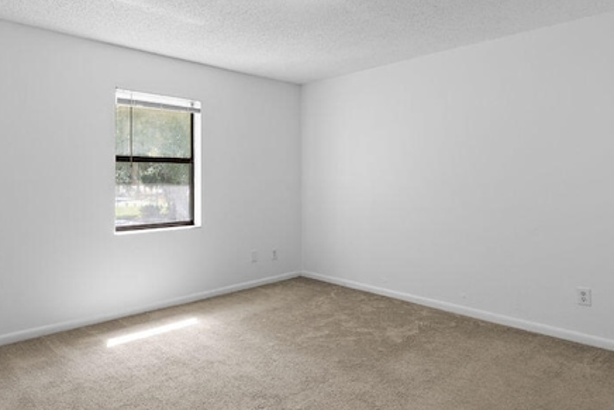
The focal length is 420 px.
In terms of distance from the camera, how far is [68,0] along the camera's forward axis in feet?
8.68

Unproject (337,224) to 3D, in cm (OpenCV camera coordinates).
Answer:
(33, 23, 506)

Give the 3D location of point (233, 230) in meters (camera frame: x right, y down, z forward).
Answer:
(-0.83, 0.28, 4.63)

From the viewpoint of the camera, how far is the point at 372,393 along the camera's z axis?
98.9 inches

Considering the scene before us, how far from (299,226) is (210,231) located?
1.37 m

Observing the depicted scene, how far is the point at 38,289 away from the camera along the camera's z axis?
316cm

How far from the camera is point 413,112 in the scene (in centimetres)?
437

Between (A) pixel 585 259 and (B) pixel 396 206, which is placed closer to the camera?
(A) pixel 585 259

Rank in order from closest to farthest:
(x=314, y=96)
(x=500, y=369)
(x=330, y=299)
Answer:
(x=500, y=369) → (x=330, y=299) → (x=314, y=96)

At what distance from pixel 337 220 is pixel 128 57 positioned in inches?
112

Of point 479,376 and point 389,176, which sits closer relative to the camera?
point 479,376

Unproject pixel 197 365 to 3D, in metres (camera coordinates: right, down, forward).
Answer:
(-0.74, 1.07, 2.79)

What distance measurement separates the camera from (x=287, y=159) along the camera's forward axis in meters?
5.24

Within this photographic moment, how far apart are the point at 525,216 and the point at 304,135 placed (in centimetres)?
264

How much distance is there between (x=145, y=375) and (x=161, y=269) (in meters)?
1.48

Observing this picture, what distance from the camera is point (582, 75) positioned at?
11.2ft

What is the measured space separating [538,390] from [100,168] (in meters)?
3.53

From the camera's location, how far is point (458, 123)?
4.07m

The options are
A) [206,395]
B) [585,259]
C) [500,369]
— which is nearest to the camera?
[206,395]

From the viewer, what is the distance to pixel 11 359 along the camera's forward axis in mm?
2736

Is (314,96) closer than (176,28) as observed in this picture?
No

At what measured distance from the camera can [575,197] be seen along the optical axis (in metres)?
3.47

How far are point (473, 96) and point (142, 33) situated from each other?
115 inches
